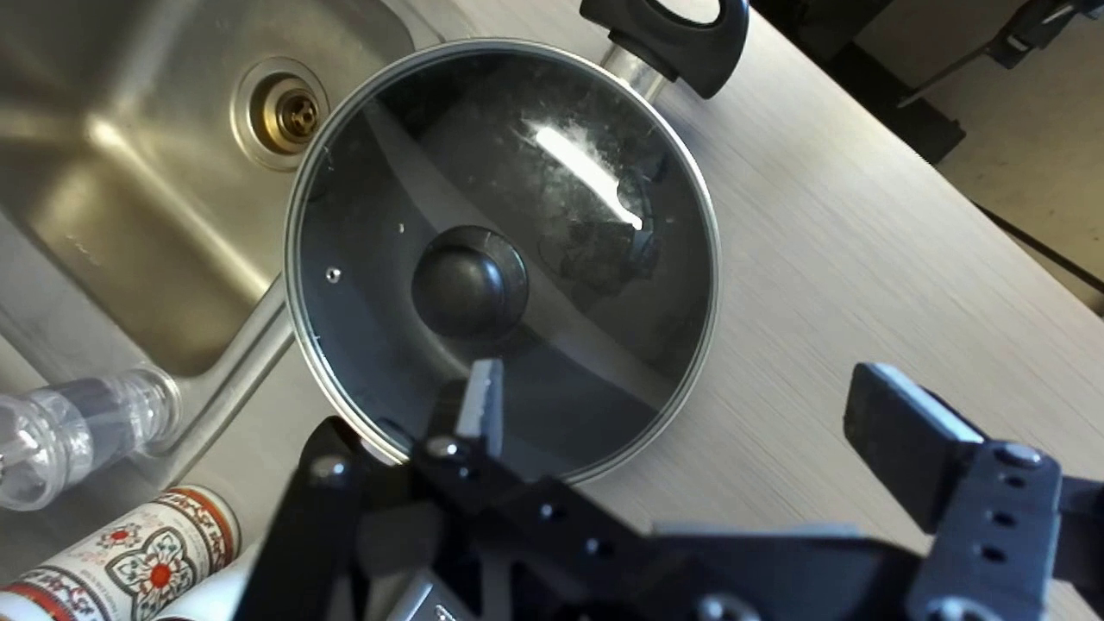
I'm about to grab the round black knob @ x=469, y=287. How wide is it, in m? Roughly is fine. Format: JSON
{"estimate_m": 0.05}
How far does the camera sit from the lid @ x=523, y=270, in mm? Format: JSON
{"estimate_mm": 304}
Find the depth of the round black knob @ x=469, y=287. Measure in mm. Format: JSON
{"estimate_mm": 286}
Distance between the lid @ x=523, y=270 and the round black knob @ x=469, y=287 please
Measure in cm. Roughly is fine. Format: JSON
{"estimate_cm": 3}
